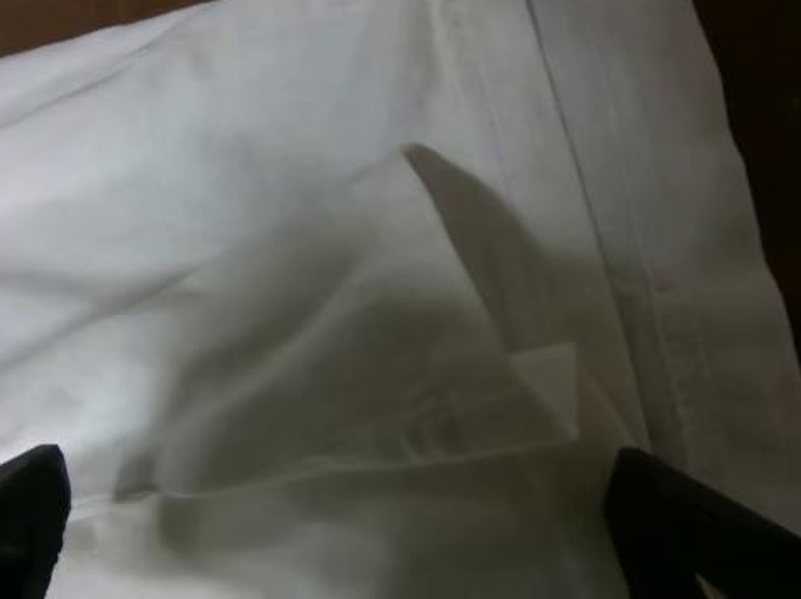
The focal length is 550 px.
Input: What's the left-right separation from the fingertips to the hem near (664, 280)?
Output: 2.4 in right
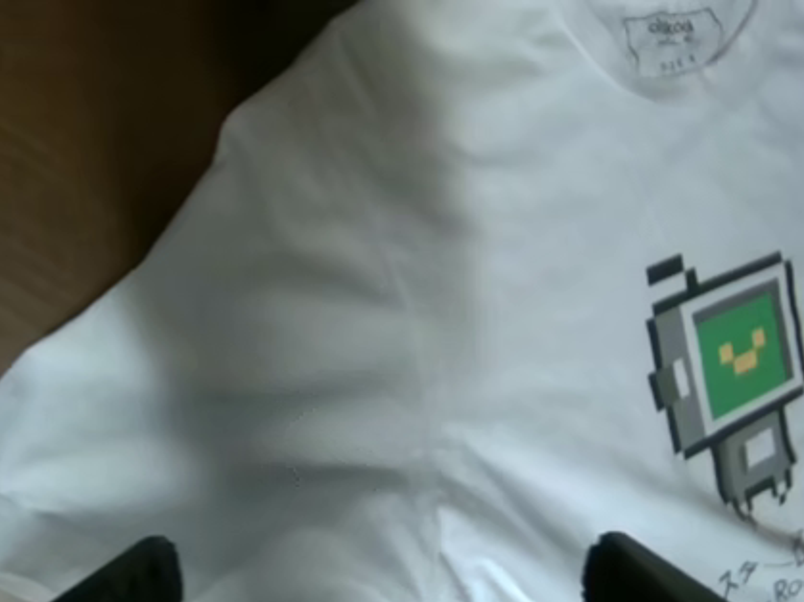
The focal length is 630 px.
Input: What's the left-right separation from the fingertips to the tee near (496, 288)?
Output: 1.9 in right
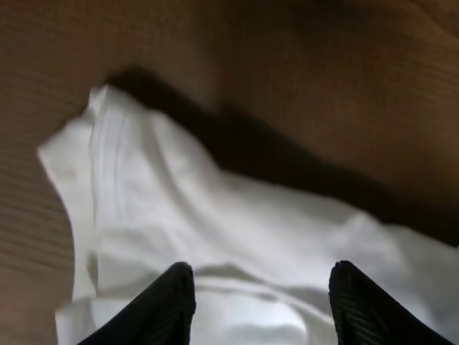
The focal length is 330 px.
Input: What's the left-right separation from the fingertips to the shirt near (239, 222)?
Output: 0.5 in left
